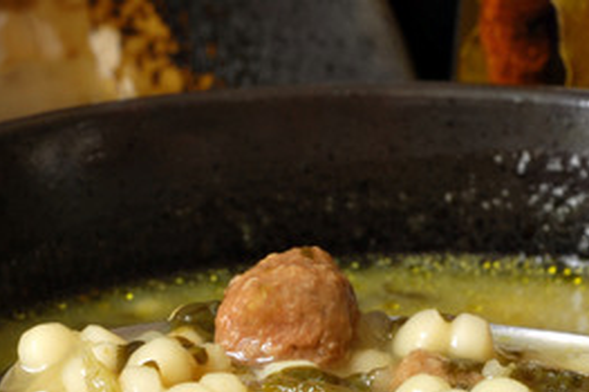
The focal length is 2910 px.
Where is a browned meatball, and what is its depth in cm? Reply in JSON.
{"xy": [290, 310], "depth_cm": 35.3}
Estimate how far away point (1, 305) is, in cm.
38.7
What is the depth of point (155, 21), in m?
0.483
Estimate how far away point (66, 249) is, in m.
0.390
